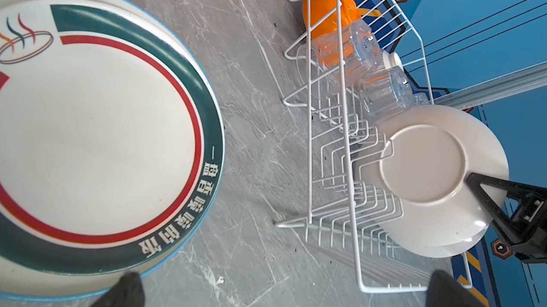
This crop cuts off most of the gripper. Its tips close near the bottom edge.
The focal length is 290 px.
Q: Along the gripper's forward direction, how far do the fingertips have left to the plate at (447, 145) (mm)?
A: Roughly 288 millimetres.
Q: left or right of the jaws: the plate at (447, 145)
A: Right.
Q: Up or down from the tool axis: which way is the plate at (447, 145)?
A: Down.
